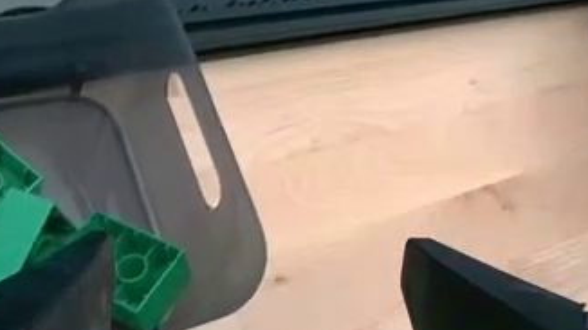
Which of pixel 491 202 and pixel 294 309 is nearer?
pixel 294 309

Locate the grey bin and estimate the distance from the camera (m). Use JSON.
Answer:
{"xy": [172, 55], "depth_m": 0.227}

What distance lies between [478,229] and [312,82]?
0.128 m

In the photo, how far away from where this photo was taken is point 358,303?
0.982 ft

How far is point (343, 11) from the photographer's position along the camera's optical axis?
36.3 centimetres

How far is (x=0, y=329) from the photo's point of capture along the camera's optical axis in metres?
0.065

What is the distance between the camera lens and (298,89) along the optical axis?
342mm

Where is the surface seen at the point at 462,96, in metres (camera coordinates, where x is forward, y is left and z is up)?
(0.397, -0.107, 0.044)

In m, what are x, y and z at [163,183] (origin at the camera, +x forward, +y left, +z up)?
(0.265, 0.061, -0.008)

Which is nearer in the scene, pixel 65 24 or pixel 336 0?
pixel 65 24

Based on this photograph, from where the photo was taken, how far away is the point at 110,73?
277 mm

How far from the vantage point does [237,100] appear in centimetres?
32.1

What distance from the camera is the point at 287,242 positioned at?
0.297m

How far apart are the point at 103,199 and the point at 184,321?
75 mm

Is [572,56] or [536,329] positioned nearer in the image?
[536,329]

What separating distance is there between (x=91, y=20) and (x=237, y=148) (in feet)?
0.338

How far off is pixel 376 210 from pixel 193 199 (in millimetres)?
123

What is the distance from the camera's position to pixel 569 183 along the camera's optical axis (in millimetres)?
406
